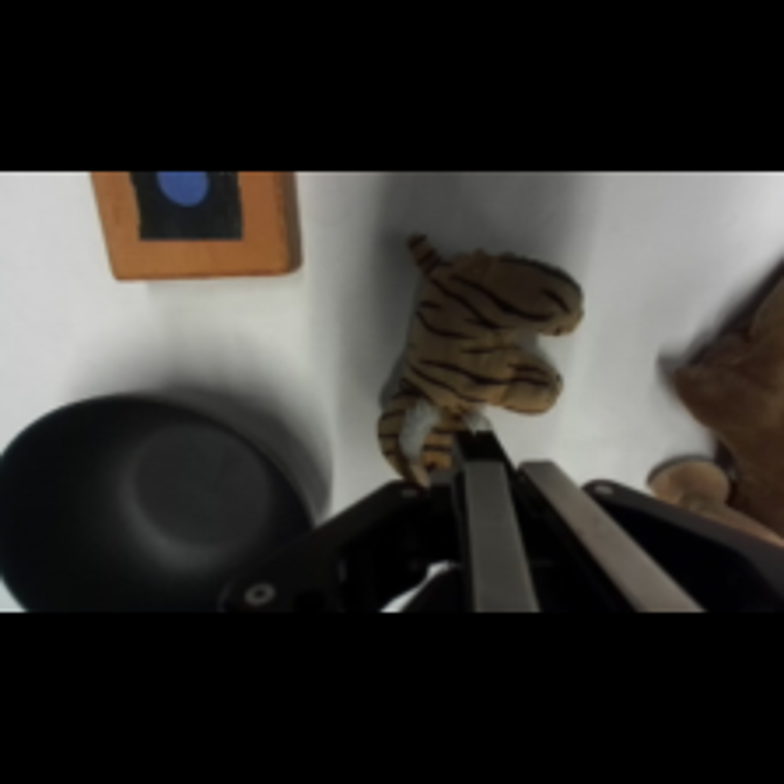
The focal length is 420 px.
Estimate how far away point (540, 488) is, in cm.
10.3
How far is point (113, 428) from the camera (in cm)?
26.1
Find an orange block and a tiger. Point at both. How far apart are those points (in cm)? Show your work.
Orange block: pixel (197, 222), depth ≈ 20.6 cm
Tiger: pixel (477, 351), depth ≈ 21.2 cm
Difference across the image ≈ 15.1 cm
Depth difference = 21.2 - 20.6 = 0.6 cm
Straight-line distance = √(difference across the image² + depth difference²) = √(15.1² + 0.6²) = 15.1 cm
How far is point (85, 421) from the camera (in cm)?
23.6
